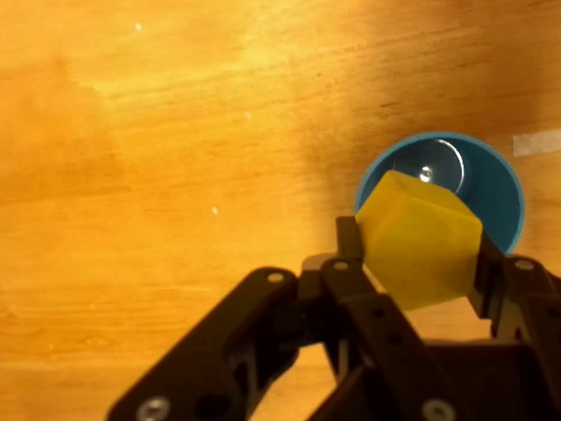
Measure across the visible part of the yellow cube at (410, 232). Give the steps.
Real size ≈ 4.9 cm
Opposite edges: (372, 192), (467, 292)
Size in the image = √((467 − 372)² + (292 − 192)²) = 138 px
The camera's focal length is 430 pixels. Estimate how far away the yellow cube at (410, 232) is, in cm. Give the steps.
Distance from the camera = focal length × real size / size in the image = 430 × 4.9 / 138 = 15.3 cm
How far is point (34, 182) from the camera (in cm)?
34.2
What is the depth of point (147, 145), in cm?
31.6
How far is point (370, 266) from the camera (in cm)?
14.3
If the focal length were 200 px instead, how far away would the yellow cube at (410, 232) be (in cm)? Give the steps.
Distance from the camera = focal length × real size / size in the image = 200 × 4.9 / 138 = 7.1 cm
